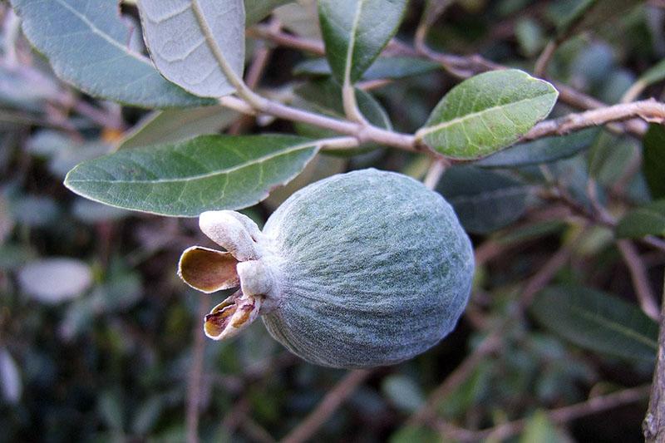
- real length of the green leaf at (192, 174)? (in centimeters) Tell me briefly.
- Lengthwise, the green leaf at (192, 174) comes in at around 5.1 cm.
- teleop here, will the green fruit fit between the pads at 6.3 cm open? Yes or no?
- Yes.
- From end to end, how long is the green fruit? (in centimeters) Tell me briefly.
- Lengthwise, the green fruit comes in at around 5.4 cm.
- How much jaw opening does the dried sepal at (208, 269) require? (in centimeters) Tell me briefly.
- To grasp the dried sepal at (208, 269), the gripper must open about 0.8 cm.
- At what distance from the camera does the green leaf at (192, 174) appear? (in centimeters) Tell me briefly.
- The green leaf at (192, 174) sits 19.2 cm from the camera.
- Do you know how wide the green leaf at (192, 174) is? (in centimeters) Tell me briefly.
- The true width of the green leaf at (192, 174) is 1.6 cm.
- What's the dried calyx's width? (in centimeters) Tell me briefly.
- In reality, the dried calyx is 2.1 cm wide.
